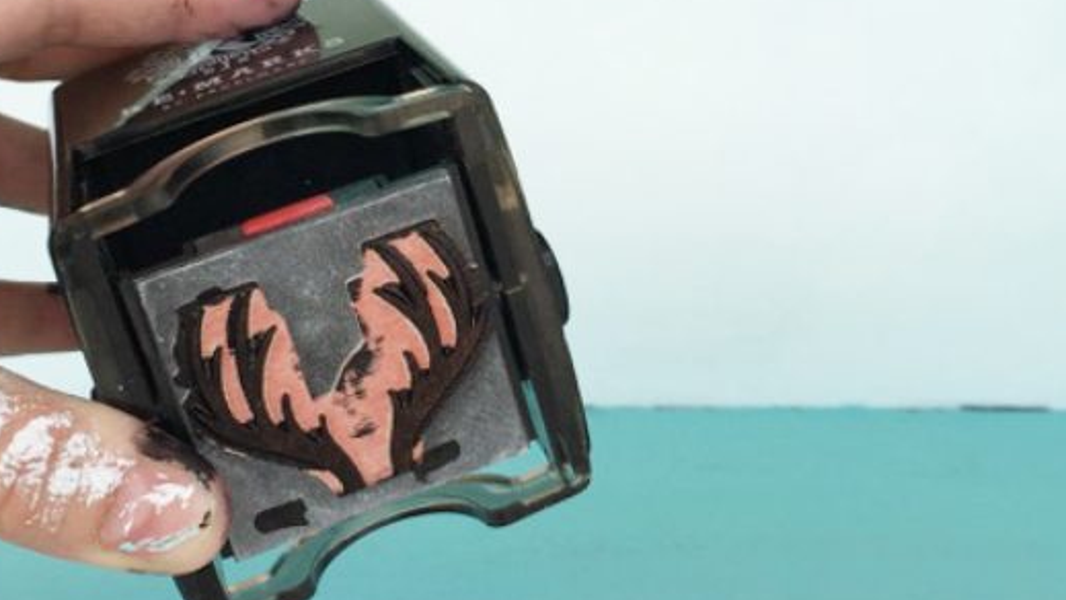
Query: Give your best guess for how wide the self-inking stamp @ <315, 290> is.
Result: About 5.4 cm
